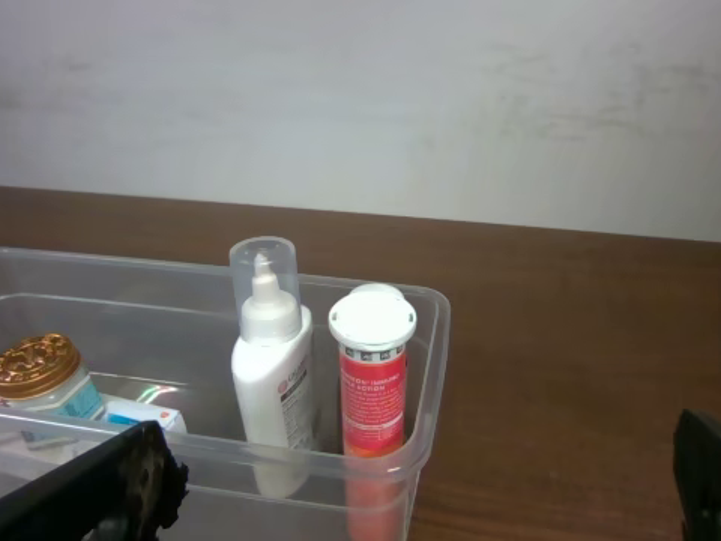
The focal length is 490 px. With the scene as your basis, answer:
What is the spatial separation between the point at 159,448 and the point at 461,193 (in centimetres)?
55.9

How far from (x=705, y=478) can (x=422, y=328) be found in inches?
7.82

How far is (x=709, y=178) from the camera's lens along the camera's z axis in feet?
1.712

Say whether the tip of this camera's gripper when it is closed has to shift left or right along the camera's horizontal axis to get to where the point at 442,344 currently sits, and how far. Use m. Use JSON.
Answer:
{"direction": "right", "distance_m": 0.034}

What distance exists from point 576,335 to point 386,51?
1.217 ft

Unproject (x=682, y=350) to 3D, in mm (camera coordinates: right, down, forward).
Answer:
(265, 66, 378)

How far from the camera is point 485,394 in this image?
346 millimetres

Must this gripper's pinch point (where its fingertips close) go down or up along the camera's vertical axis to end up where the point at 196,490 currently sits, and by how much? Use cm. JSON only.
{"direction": "down", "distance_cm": 6.3}

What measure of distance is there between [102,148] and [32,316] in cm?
40.9

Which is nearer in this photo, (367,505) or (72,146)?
(367,505)

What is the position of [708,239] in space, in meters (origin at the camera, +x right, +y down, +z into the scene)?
(0.422, -0.037, 0.554)

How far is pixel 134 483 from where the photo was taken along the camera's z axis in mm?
80

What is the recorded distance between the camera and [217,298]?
0.324 m

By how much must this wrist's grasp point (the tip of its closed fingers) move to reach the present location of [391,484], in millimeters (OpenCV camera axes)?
(4, 49, 96)

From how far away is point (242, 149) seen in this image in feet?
2.135

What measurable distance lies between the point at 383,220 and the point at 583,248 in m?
0.242

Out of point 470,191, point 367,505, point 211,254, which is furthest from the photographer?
point 470,191

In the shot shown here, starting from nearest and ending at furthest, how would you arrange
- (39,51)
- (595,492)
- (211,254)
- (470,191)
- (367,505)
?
(367,505), (595,492), (211,254), (470,191), (39,51)

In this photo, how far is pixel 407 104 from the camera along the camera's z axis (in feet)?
1.873

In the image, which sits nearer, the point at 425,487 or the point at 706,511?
the point at 706,511

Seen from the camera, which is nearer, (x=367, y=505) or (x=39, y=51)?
(x=367, y=505)

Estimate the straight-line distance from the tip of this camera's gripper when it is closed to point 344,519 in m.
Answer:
0.140

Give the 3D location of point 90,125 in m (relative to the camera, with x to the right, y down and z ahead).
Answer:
(-0.362, -0.196, 0.685)

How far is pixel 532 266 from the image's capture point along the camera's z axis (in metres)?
0.508

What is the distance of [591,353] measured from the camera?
38.0 cm

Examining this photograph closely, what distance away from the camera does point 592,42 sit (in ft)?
1.606

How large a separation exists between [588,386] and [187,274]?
29.2cm
